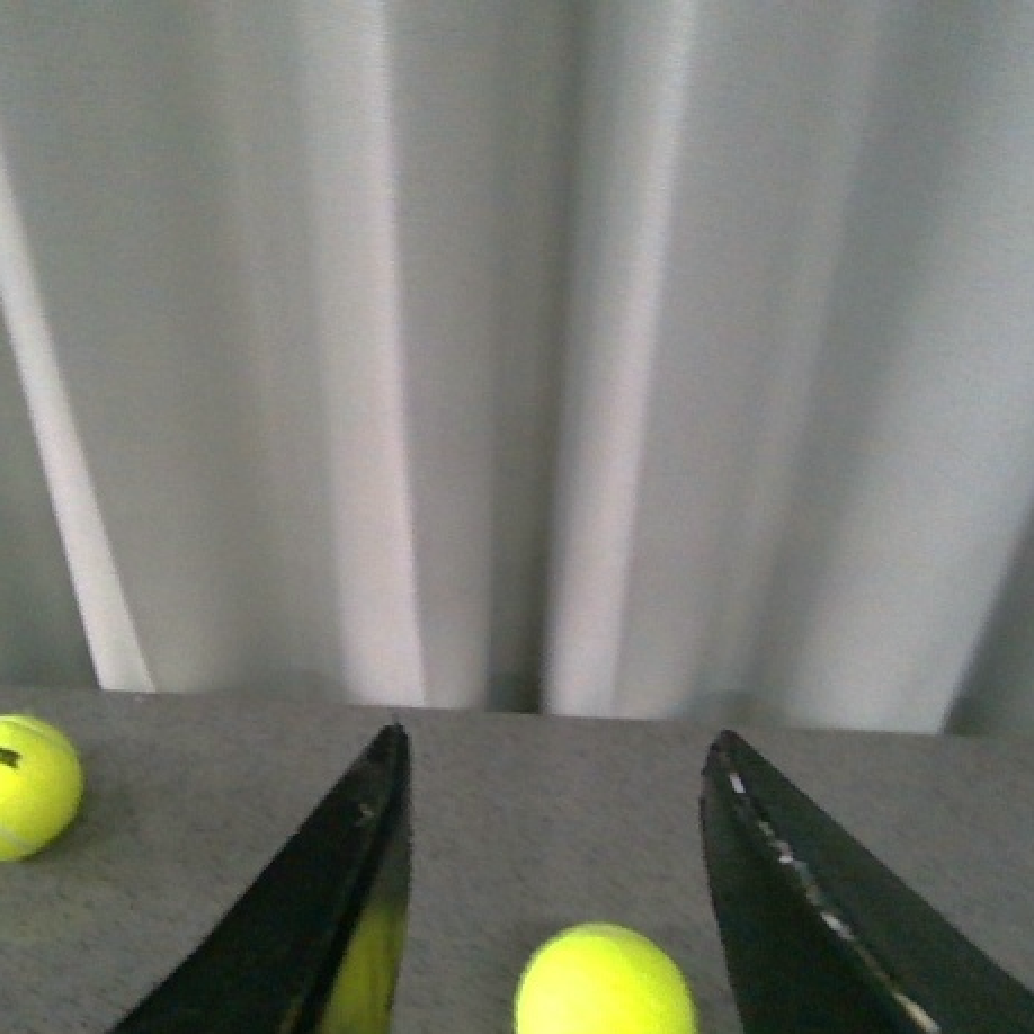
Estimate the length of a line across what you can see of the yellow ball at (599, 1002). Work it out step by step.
Actual size ≈ 6.6 cm
Edge pixels: (514, 1002), (692, 1002)
Size in the image = 692 - 514 = 178 px
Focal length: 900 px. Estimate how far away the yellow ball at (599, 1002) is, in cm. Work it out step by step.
Distance = focal length × actual size / size in the image = 900 × 6.6 / 178 = 33.4 cm
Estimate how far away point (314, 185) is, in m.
0.383
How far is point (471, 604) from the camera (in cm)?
50.5
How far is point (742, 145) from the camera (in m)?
0.364
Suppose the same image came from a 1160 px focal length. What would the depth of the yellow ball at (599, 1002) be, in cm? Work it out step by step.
Distance = focal length × actual size / size in the image = 1160 × 6.6 / 178 = 43.0 cm
